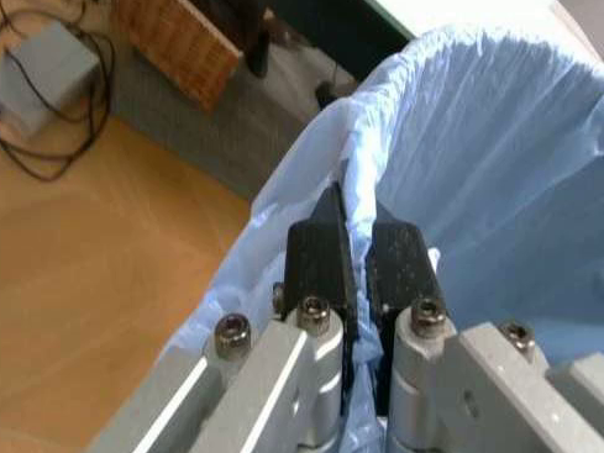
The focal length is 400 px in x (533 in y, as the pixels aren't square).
(1) What's the distance from my viewpoint to the blue bag at (503, 148)? Use centimetres. Digits only.
Solution: 20.6
(2) What's the distance to the wicker basket at (176, 32) from the camera position? Use centimetres. Digits only.
Solution: 95.9
(3) Camera distance of point (514, 267)? Use centimetres. Digits only.
Solution: 23.8
(4) Range to point (35, 420)? Use centimetres. Digits only.
Solution: 70.5
(5) How much distance separates the camera from point (591, 344)? Use centimetres. Digits only.
Solution: 22.2
(6) Report the depth value at point (553, 96). Use centimetres. Digits only.
Solution: 19.0
